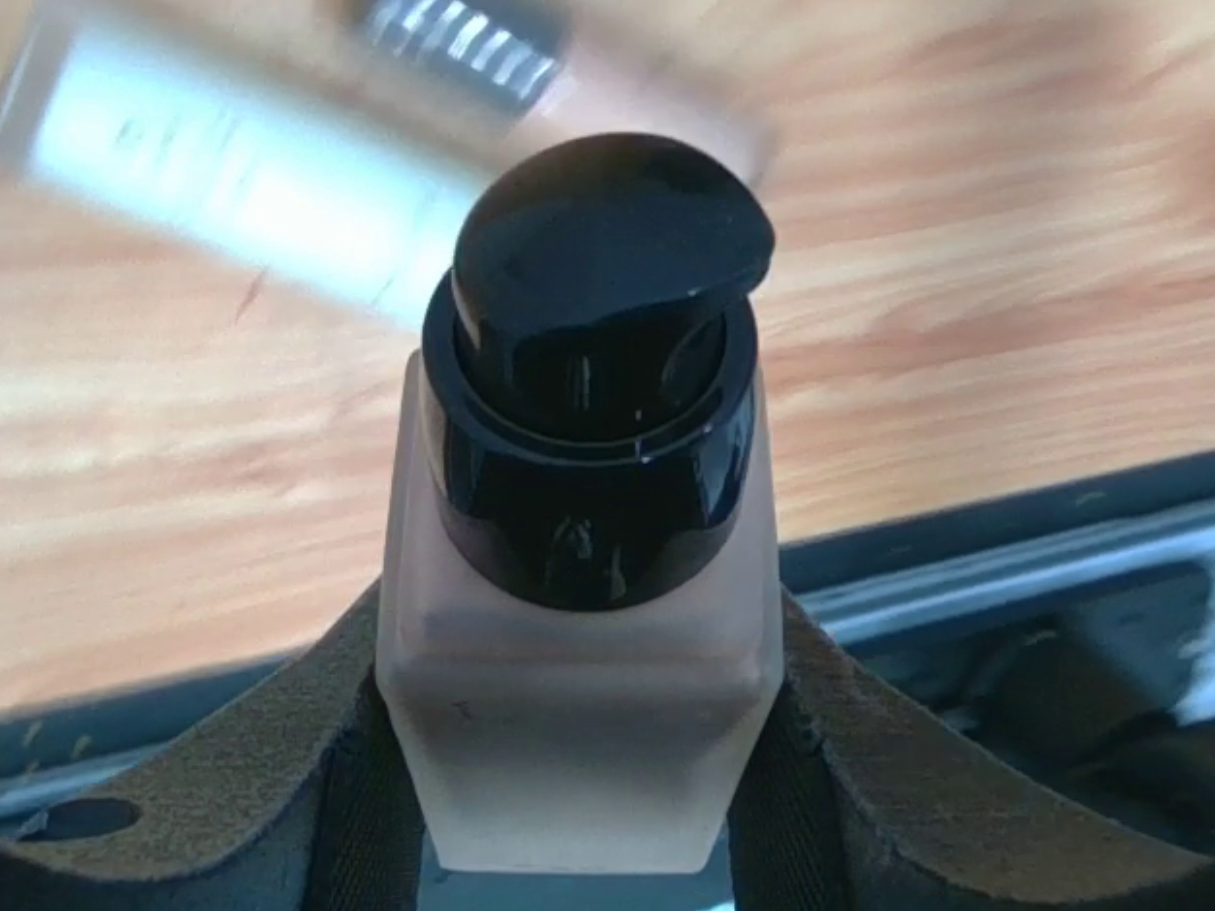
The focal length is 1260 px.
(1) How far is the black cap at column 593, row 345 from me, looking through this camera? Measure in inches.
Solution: 3.0
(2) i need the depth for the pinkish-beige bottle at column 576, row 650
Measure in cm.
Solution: 9.2
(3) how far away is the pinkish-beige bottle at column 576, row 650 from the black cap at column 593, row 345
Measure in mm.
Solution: 26
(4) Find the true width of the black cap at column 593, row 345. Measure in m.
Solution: 0.022
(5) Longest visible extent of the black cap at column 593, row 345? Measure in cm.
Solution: 3.3
